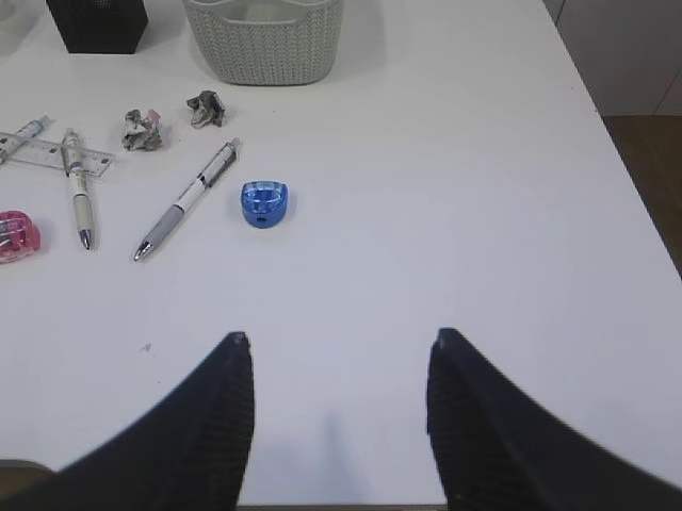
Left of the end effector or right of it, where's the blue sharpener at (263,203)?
Left

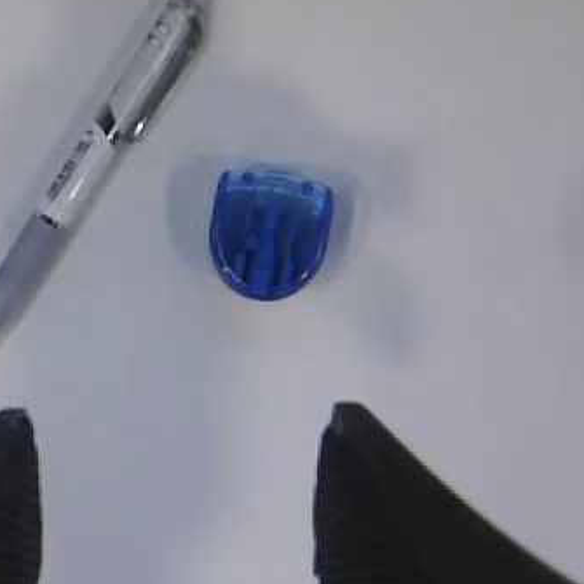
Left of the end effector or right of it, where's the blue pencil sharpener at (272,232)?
Right

